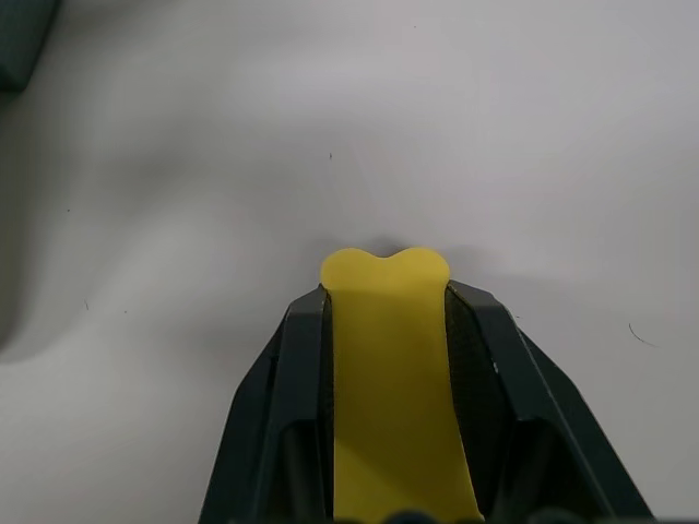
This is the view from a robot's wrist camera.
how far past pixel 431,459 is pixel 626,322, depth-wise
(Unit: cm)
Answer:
2.1
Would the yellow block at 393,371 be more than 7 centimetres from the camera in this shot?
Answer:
Yes
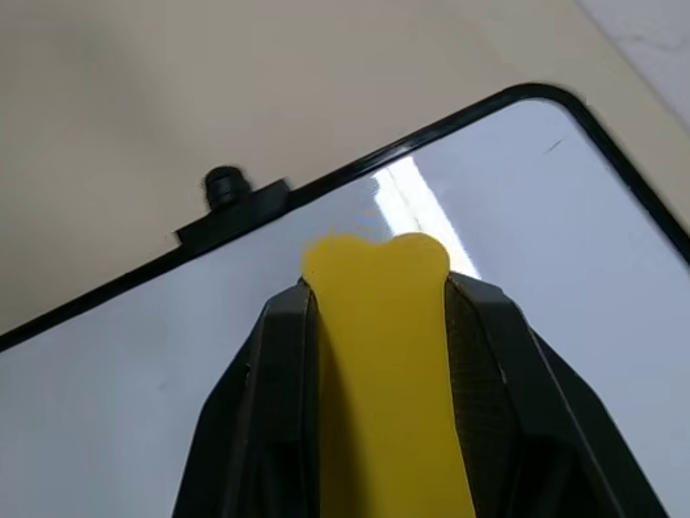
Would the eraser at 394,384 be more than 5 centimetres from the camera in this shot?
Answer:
Yes
